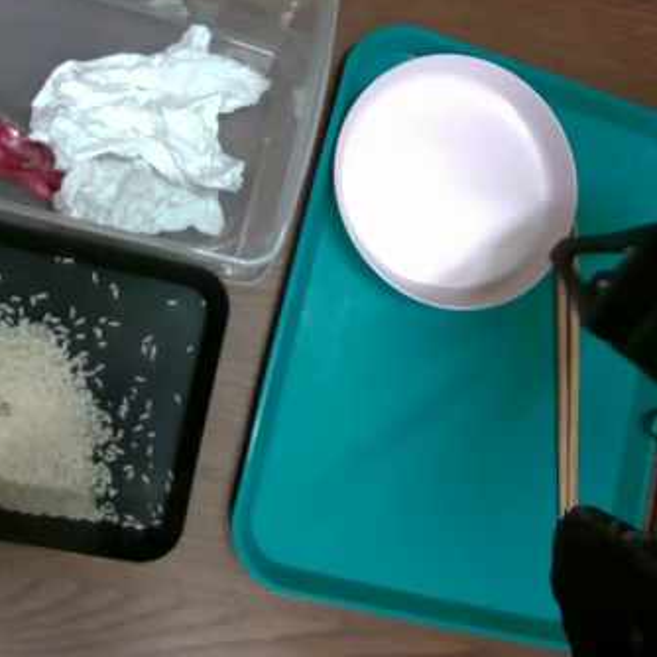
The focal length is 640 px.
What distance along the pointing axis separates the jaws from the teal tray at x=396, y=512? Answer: 27.6 cm.
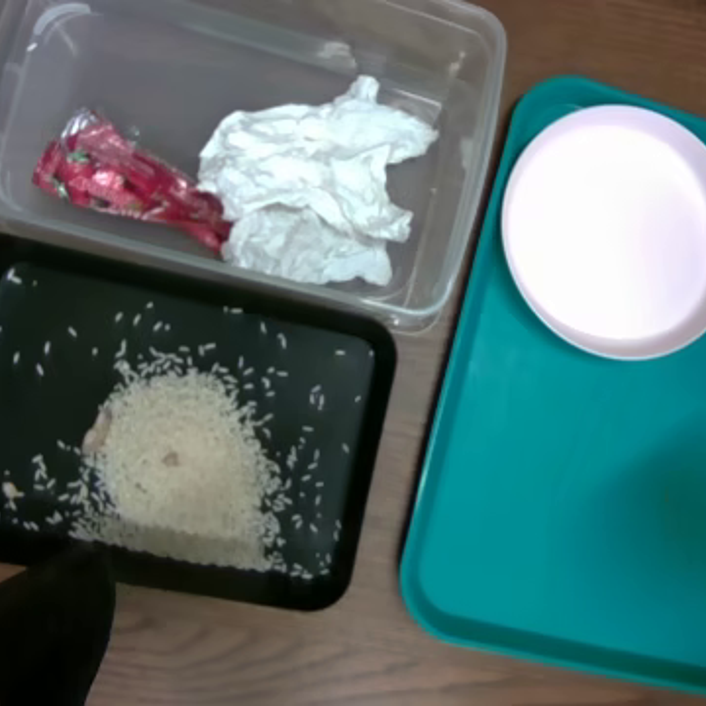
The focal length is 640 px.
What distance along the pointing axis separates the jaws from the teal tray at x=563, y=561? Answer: 27.6 cm.
